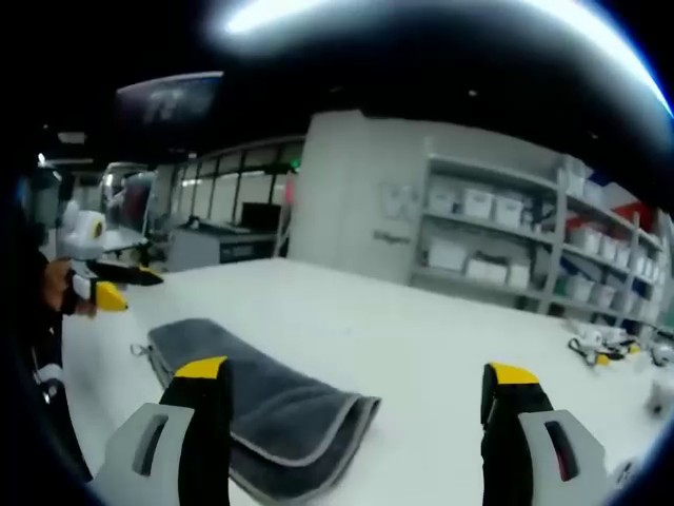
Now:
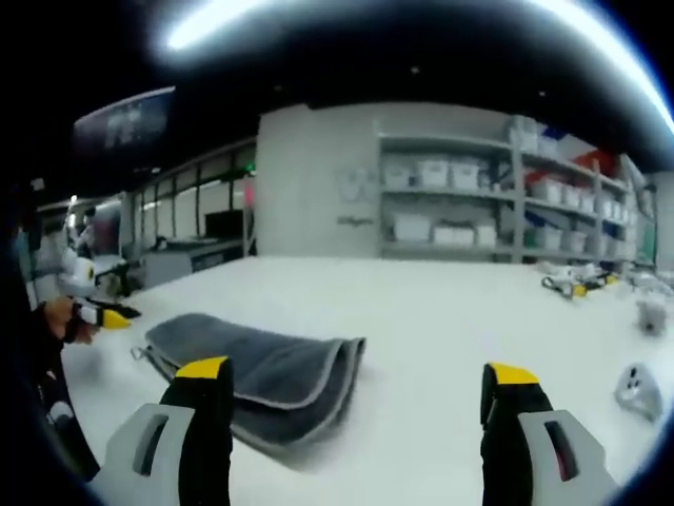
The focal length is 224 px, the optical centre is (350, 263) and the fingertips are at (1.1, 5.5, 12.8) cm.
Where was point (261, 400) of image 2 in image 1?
[258, 449]
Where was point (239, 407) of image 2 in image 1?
[235, 448]
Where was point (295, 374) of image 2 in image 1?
[298, 427]
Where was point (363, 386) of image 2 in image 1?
[367, 444]
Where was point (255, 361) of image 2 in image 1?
[260, 397]
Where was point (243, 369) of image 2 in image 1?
[246, 404]
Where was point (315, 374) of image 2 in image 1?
[320, 432]
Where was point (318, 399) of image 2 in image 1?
[318, 460]
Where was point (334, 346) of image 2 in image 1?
[347, 402]
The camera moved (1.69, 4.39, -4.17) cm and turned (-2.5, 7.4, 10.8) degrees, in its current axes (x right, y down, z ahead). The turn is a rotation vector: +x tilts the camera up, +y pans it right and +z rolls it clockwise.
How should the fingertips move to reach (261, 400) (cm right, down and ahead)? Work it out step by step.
Match in image 1: (258, 449)
Lens distortion: too large to triangulate
Depth ≈ 17.9 cm
Right of the camera ≈ -8.8 cm
Down from the camera ≈ 13.5 cm
From the fingertips = (right, down, depth) - fingertips = (-8.8, 13.5, 17.9) - (1.1, 5.5, 12.8) = (-9.9, 8.0, 5.1) cm
Between the fingers? no
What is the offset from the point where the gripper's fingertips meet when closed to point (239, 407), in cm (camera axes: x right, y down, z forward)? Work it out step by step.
Match in image 1: (235, 448)
Lens distortion: too large to triangulate
Depth ≈ 18.1 cm
Right of the camera ≈ -11.8 cm
Down from the camera ≈ 15.3 cm
From the fingertips = (right, down, depth) - fingertips = (-11.8, 15.3, 18.1) - (1.1, 5.5, 12.8) = (-12.9, 9.8, 5.3) cm
Between the fingers? no
